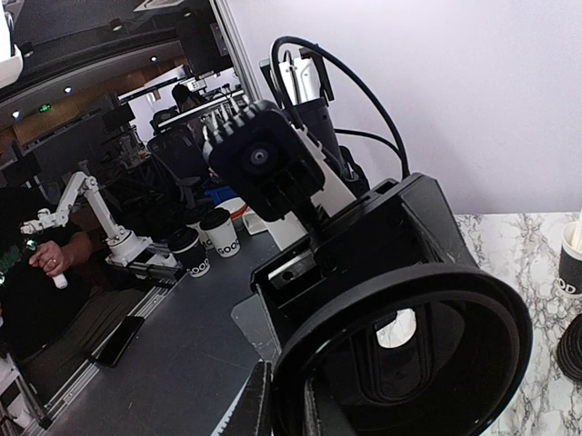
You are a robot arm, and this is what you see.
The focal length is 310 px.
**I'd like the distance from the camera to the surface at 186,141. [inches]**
97.4

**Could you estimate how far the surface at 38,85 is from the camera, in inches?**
129.7

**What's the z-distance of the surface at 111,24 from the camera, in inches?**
141.9

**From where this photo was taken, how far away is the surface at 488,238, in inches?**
22.5

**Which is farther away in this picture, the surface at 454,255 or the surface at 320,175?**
surface at 320,175

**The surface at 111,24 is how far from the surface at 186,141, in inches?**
121.1

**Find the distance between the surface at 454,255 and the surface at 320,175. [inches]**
2.7

